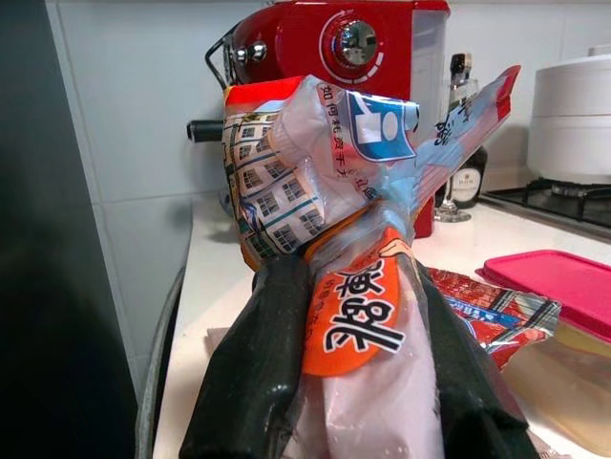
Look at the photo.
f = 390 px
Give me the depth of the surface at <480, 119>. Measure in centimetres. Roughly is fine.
10 cm.
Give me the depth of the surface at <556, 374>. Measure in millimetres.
190 mm.
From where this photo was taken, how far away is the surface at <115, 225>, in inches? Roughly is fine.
24 in.
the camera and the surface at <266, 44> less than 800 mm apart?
Yes.
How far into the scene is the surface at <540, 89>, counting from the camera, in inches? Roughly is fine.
23 in.
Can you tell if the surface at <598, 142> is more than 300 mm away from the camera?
Yes.
